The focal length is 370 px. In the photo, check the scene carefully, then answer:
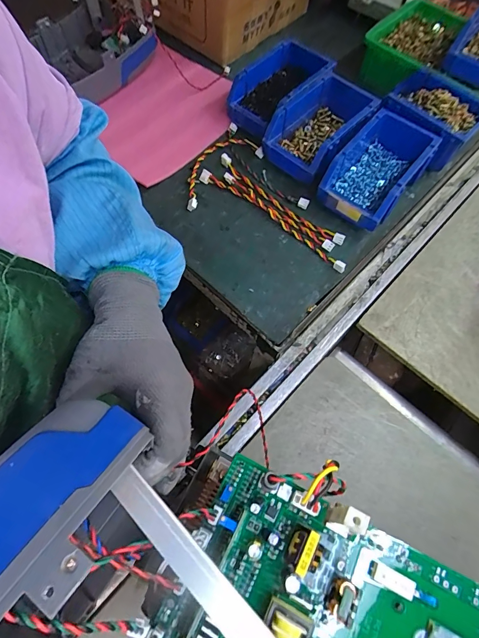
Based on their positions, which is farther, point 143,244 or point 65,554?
point 143,244

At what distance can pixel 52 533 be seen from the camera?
6.50 inches

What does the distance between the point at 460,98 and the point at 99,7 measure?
2.068ft

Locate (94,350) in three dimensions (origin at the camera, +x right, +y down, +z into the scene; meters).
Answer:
(-0.099, 0.022, 0.254)

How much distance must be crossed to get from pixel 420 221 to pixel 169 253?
470 mm

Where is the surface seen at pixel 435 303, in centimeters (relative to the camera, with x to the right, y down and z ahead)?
(28.0, -2.3, 53.1)

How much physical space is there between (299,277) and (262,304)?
6.8 centimetres

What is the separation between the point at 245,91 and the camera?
0.61m

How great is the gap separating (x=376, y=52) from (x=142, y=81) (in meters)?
0.44

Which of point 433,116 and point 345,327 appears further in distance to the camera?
point 433,116

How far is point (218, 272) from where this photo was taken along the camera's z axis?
1.703 ft

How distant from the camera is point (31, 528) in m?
0.17

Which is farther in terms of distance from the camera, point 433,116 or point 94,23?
point 94,23

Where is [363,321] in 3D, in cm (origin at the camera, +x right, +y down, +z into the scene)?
(17.3, 0.4, 51.7)

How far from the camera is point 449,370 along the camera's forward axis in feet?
1.60

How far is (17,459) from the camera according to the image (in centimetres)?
18.2

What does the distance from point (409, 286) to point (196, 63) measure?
1.808ft

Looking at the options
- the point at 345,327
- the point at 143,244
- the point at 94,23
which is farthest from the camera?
the point at 94,23

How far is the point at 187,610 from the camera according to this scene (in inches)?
8.91

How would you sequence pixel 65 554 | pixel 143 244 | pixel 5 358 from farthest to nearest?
pixel 143 244, pixel 5 358, pixel 65 554

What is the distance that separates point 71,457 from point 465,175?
0.74 metres

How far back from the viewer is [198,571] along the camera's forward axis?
0.571 ft

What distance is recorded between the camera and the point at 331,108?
626 mm
